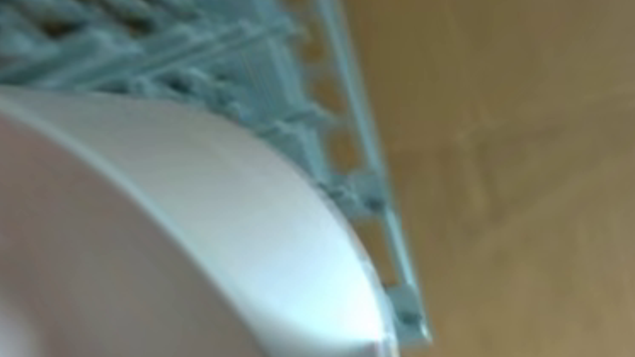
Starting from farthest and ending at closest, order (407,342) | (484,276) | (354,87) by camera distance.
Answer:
(484,276) > (407,342) > (354,87)

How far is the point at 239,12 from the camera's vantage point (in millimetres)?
388

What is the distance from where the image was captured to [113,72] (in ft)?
1.001

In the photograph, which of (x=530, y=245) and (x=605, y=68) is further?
(x=530, y=245)

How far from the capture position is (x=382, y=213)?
408 millimetres

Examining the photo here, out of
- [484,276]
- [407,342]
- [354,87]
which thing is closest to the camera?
[354,87]

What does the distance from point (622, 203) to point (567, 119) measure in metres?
0.079

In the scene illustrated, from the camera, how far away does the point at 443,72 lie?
1.448 ft

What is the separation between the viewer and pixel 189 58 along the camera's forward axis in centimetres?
36.3

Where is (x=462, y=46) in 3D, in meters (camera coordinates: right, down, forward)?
(0.114, -0.103, 0.432)

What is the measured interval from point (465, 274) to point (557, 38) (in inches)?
8.14

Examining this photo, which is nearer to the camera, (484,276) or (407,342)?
(407,342)

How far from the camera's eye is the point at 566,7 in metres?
0.400

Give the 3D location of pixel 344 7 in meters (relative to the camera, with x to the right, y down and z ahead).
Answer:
(0.023, -0.138, 0.454)

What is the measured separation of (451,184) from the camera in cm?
46.1

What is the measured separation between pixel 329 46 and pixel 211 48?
3.17 inches

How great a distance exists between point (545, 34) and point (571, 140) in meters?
0.083

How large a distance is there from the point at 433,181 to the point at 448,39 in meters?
0.115

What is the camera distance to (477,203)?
1.501 ft

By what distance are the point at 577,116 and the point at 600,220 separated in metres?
0.085

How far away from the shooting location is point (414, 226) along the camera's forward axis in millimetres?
481

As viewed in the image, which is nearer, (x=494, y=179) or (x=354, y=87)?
(x=354, y=87)

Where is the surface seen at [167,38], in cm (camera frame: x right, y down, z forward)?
(-9.1, -8.6, 34.7)
